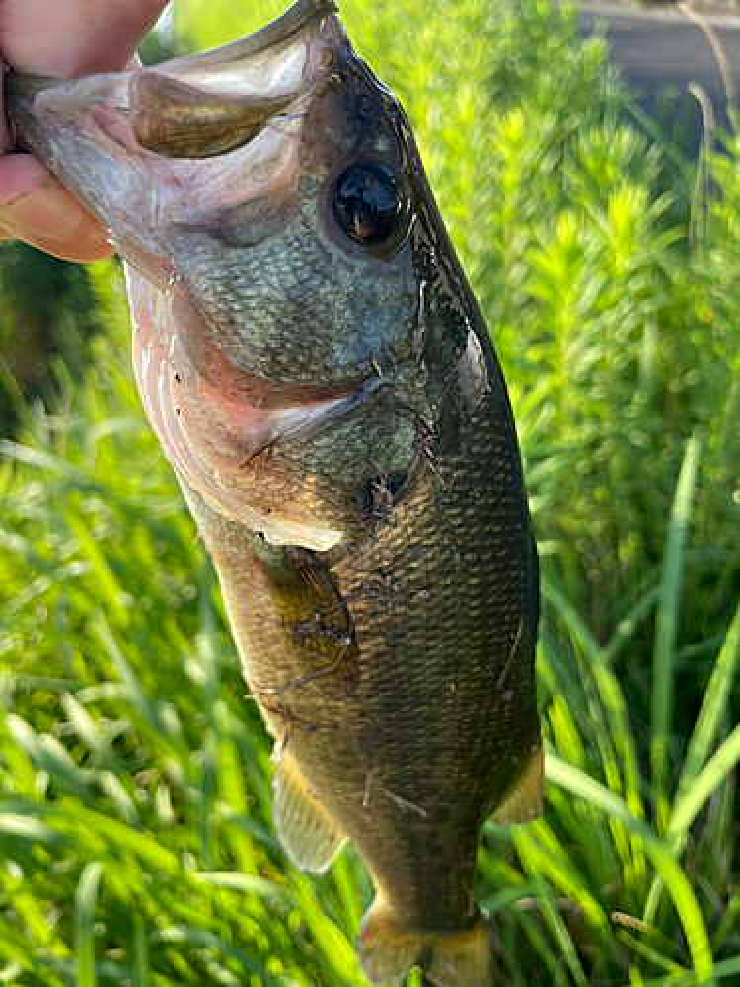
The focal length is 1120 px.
Question: For this image, determine the depth of the tall grass blade seen at <671, 634>. Answer in cm.
Answer: 62.0 centimetres

Question: Given pixel <148, 372> and pixel <630, 533>, return the one farther from the camera.
Answer: pixel <630, 533>

Question: what is distance of pixel <421, 263> to the camera
Answer in cm.
Answer: 41.6 centimetres

Question: If I'm looking through this camera, how far away is pixel <133, 176>? Answer in cm.
Answer: 39.7 centimetres

